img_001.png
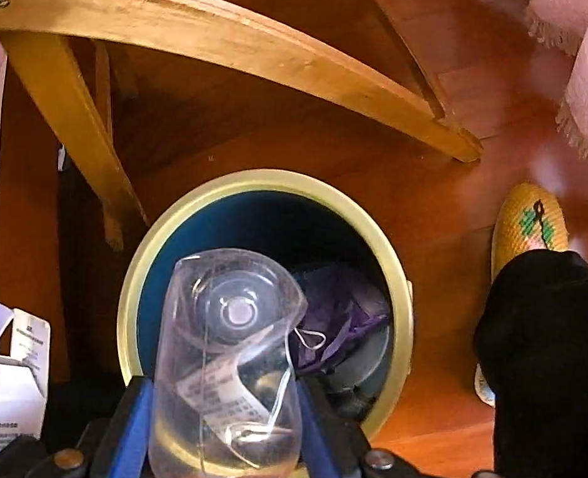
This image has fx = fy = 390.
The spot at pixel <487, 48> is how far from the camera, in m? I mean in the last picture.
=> Around 0.500 m.
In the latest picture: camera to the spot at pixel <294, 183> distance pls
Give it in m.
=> Around 0.279 m.
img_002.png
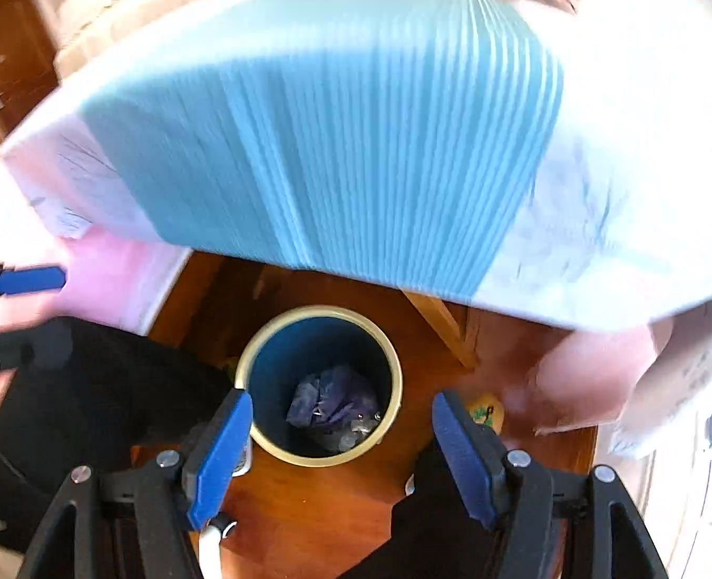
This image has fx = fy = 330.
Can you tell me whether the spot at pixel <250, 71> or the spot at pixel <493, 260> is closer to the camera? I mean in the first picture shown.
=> Going with the spot at pixel <250, 71>.
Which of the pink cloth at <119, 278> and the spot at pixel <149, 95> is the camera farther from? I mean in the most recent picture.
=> It would be the pink cloth at <119, 278>.
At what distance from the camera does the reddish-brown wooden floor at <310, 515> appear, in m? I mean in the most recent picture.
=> Approximately 0.539 m.
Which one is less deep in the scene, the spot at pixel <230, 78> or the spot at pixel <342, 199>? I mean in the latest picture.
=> The spot at pixel <230, 78> is closer.
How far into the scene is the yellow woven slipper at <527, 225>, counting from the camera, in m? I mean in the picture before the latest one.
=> Maybe 0.383 m.
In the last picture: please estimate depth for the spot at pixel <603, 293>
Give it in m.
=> Roughly 0.131 m from the viewpoint.
